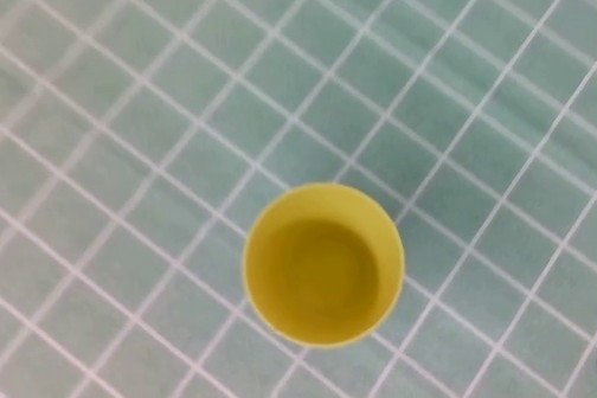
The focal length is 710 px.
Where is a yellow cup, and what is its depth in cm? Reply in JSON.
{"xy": [323, 264], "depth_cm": 43.0}
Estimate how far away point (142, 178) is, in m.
0.466
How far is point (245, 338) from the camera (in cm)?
44.5
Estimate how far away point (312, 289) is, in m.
0.426
